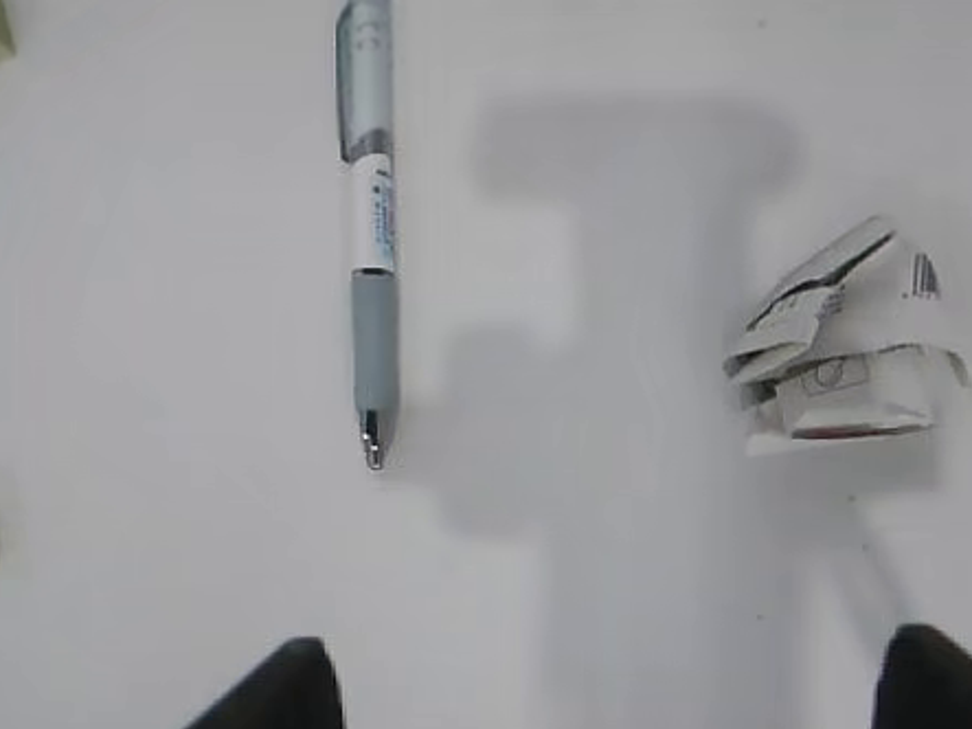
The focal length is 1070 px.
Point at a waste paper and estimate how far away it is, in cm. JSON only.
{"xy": [848, 352], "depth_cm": 27.3}
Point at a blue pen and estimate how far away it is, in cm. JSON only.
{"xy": [367, 218], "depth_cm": 29.1}
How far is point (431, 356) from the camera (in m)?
0.295
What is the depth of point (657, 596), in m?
0.284
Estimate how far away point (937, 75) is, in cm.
28.8
